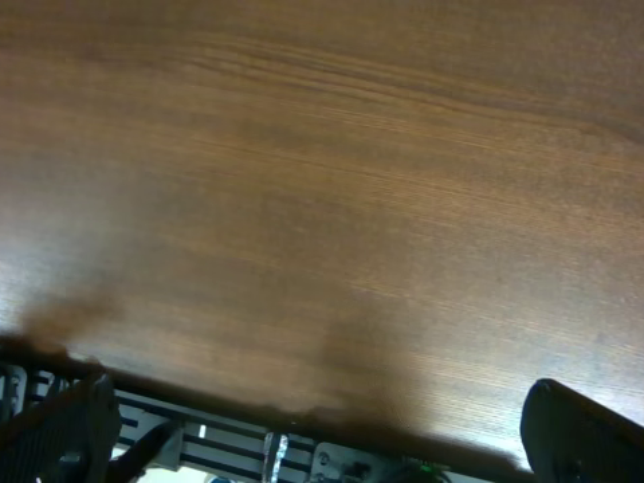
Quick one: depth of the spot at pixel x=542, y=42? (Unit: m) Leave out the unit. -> 0.391
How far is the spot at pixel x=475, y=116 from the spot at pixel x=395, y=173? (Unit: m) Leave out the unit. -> 0.090
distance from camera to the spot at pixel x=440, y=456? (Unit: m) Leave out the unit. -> 0.411
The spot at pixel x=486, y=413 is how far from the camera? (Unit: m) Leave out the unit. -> 0.405
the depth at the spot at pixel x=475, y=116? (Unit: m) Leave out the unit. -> 0.399
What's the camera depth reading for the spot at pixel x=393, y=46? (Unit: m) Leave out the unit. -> 0.408
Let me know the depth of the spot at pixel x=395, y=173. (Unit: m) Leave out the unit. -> 0.410
